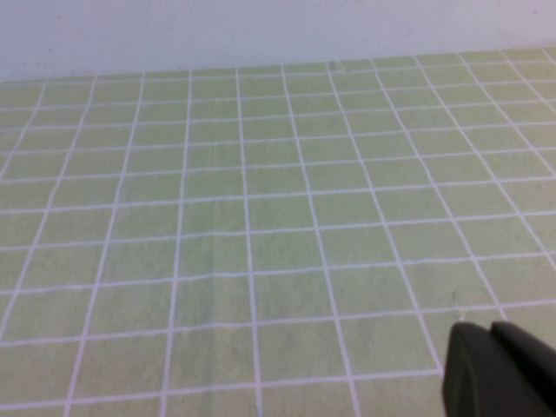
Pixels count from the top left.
Question: Is the surface at (514, 316) out past 8.8 in from the camera? Answer yes or no.
Answer: Yes.

Question: Distance of the surface at (467, 245) relative to the surface at (222, 155)? Tell me briefly.
Answer: approx 7.9 in

Question: For this image, determine the depth of the surface at (460, 213). Tell me briefly.
Answer: The camera is 14.7 in from the surface at (460, 213).

Question: Guess how far the surface at (222, 155) is from the lens. Tell me briefly.
Answer: 17.0 in, roughly.

Question: Judging from the image, how far is the surface at (514, 316) from the surface at (460, 213)? Tell me briefly.
Answer: roughly 3.6 in

Question: i need the depth for the surface at (194, 115)
Tell me briefly.
Answer: About 18.8 in.

Question: depth of the surface at (467, 245)
Tell me briefly.
Answer: About 13.7 in.

Question: For the surface at (204, 96) and the surface at (506, 362), whose distance to the camera is larger? Tell me briefly.
Answer: Farther: the surface at (204, 96)

